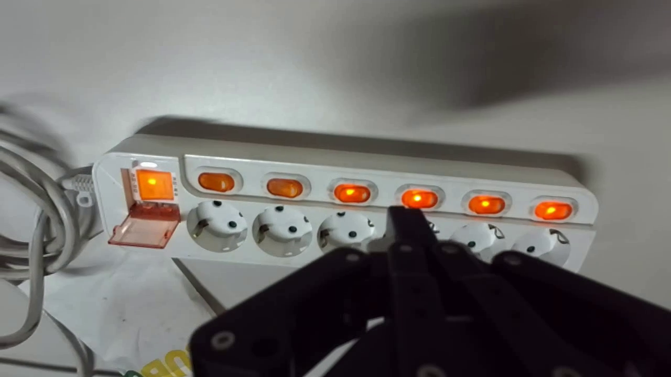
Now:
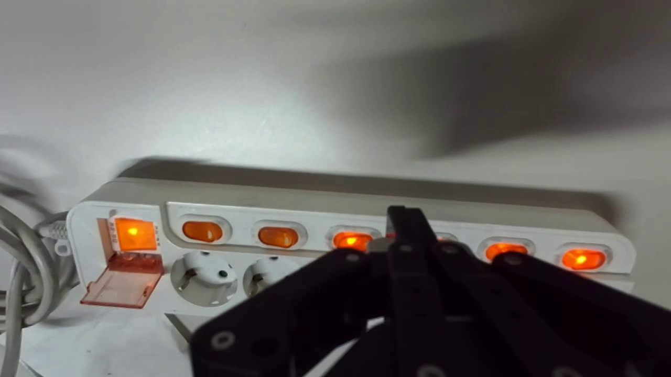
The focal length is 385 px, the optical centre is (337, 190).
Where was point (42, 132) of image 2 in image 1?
[64, 90]
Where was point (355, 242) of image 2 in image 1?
[353, 193]
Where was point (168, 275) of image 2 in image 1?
[184, 222]
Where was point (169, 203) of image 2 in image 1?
[186, 155]
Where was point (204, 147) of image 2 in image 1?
[216, 107]
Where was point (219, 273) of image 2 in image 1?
[229, 224]
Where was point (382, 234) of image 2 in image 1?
[378, 187]
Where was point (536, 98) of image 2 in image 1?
[517, 66]
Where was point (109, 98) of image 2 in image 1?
[128, 59]
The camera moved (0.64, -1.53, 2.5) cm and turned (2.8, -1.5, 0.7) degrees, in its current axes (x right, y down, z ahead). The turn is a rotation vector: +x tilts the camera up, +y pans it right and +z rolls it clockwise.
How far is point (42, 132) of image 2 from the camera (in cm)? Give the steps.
In image 1: (64, 90)
Lens distortion: small
Without the rotation = (64, 90) rotated by (-2.8, 1.5, -0.7) degrees = (81, 115)
Disparity in x = 81 - 42 = 39 px
Pixels from centre = 81 - 337 = -256 px
Depth = (focal length × move right - pixels from centre × move ahead) / disparity = (385 × 0.64 - (-256) × 2.5) / 39 = (246.4 - (-640)) / 39 = 886.4 / 39 = 22.7 cm
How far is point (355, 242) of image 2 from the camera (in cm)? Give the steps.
In image 1: (353, 193)
Lens distortion: small
Without the rotation = (353, 193) rotated by (-2.8, 1.5, -0.7) degrees = (363, 212)
Disparity in y = 212 - 242 = -30 px
Pixels from centre = 212 - 190 = 22 px
Depth = (focal length × move down - pixels from centre × move ahead) / disparity = (385 × (-1.53) - 22 × 2.5) / (-30) = (-589.05 - 55) / (-30) = -644.05 / (-30) = 21.5 cm
